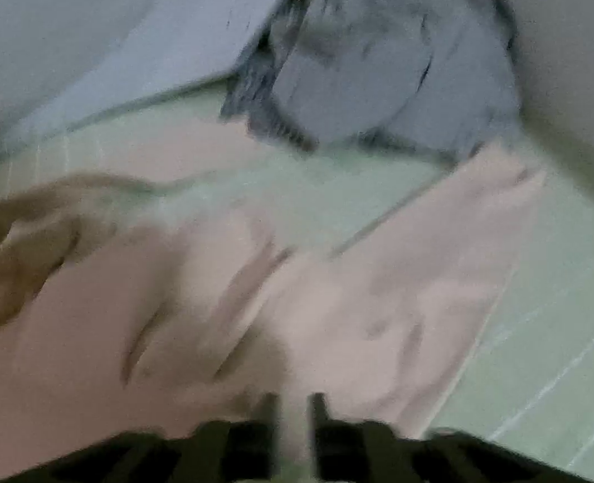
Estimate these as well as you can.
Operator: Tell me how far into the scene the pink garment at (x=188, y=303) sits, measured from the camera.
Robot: approximately 25.8 cm
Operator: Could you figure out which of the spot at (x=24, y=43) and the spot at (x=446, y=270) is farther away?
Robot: the spot at (x=24, y=43)
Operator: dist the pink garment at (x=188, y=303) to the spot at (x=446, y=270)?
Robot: approximately 18.4 cm
